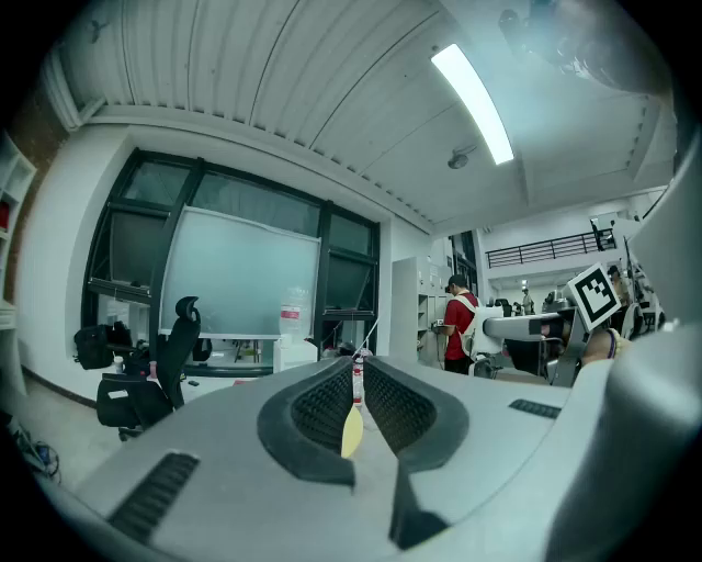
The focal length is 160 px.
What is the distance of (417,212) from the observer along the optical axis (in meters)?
2.789

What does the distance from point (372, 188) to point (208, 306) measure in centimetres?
242.5

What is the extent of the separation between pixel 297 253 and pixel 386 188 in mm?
1577

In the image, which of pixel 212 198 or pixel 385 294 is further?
pixel 385 294

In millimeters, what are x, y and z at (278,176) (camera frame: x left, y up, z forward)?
(860, 1183, 1650)

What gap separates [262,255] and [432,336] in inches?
88.69

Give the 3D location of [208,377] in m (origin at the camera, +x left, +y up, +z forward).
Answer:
(1.373, -0.946, 1.152)

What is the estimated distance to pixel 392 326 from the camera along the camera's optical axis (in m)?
2.146

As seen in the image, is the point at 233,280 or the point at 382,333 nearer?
the point at 233,280

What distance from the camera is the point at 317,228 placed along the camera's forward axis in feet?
6.969

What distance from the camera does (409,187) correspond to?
216.4cm

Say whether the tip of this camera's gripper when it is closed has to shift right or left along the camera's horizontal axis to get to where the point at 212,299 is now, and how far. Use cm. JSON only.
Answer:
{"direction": "left", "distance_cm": 135.9}

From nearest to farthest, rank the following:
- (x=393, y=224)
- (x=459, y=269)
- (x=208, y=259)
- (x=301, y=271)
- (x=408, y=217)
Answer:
(x=208, y=259) < (x=301, y=271) < (x=393, y=224) < (x=408, y=217) < (x=459, y=269)

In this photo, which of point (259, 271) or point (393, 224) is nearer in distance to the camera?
point (259, 271)

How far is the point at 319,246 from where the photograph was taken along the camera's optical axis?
2047mm

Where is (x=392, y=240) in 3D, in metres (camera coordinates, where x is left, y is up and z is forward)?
(-0.587, 0.556, 2.396)

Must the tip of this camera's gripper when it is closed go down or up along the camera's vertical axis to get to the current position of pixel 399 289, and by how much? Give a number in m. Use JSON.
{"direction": "down", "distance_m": 0.090}

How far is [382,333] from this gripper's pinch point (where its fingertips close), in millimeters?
2288

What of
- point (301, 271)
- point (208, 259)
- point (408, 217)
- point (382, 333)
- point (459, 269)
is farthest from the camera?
point (459, 269)

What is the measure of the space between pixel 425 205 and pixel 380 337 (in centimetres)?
225.0

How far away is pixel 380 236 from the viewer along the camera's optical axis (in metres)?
2.604

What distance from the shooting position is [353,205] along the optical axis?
2.248 m

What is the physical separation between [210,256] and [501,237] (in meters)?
9.537

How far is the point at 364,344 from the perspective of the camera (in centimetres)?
246.3

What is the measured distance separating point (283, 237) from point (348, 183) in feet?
3.447

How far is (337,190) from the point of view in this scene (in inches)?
76.25

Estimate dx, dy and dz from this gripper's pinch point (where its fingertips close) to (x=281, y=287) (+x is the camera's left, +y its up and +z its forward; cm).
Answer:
(79.6, -4.3, 164.4)
